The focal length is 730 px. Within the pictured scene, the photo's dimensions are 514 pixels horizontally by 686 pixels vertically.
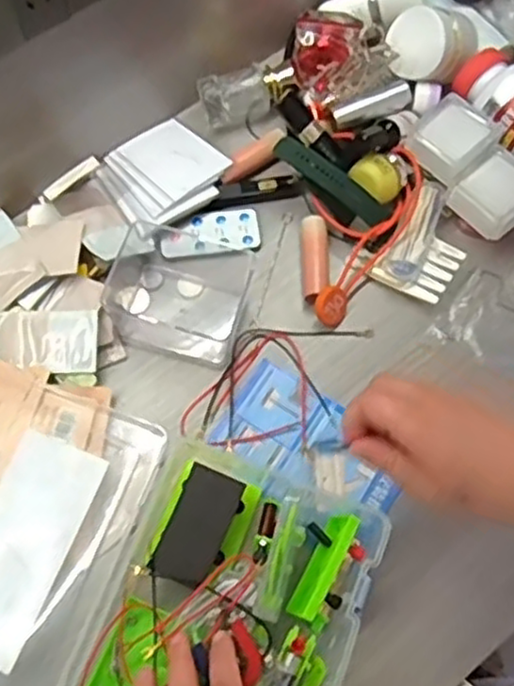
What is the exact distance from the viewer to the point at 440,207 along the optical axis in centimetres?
62.5

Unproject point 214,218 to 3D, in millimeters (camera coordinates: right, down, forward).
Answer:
(-37, -107, 626)

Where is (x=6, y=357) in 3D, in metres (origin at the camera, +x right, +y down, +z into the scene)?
(-0.197, 0.011, 0.566)

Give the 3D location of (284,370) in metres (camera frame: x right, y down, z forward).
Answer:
(0.022, 0.022, 0.579)

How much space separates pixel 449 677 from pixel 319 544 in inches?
4.96

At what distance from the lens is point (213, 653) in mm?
461

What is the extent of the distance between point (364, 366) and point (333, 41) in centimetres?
29.3

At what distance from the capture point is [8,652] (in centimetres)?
47.5

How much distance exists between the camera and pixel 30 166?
0.625 meters

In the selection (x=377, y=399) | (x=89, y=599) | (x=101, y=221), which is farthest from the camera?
(x=101, y=221)

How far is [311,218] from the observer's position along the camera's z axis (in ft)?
2.011

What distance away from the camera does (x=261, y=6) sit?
0.691 metres

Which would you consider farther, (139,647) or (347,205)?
(347,205)

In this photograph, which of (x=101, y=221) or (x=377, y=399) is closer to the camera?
(x=377, y=399)

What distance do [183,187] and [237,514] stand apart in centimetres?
27.6

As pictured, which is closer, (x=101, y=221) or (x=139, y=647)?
(x=139, y=647)

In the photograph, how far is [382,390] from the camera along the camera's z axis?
447 millimetres

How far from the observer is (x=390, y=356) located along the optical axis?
0.583 metres

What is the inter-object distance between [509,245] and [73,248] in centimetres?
36.1

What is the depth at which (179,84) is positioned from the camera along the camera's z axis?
0.673m

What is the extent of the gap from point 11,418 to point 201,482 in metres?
0.156

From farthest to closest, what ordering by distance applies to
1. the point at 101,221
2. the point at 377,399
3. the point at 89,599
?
the point at 101,221
the point at 89,599
the point at 377,399

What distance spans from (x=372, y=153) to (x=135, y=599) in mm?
394
